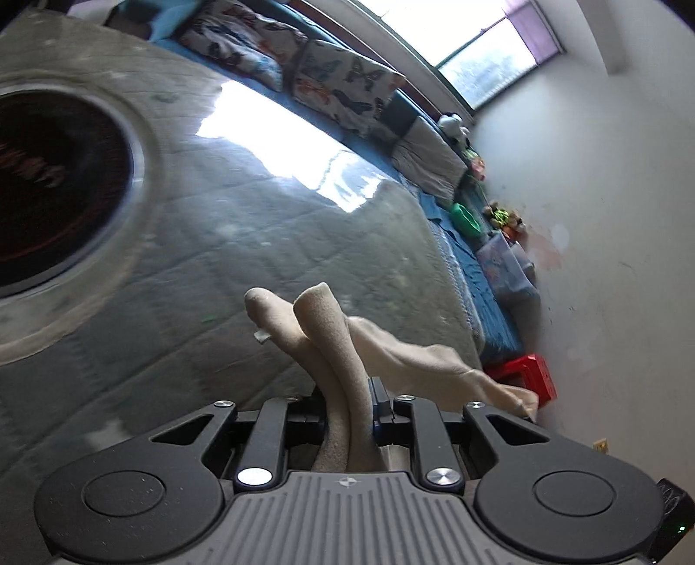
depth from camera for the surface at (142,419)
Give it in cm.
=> About 14.0 cm.
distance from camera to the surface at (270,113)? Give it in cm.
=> About 42.1 cm.
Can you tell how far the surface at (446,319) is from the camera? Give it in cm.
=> About 46.3 cm.
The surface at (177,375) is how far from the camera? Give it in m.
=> About 0.168 m.
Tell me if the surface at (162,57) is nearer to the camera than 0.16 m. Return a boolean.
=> False
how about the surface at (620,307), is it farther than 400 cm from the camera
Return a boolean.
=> False
